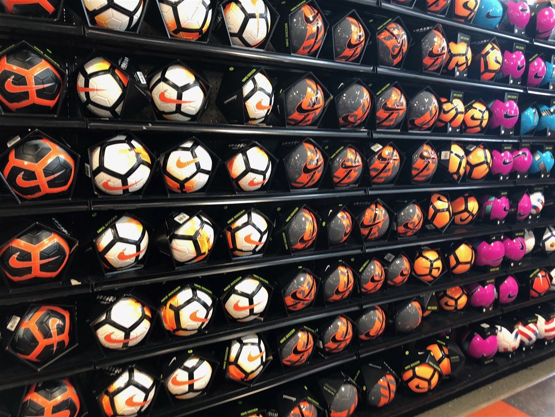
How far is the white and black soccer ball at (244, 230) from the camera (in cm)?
193.2
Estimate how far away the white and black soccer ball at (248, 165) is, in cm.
188.7
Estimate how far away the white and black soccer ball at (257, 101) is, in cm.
184.9
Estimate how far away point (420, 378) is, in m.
2.527
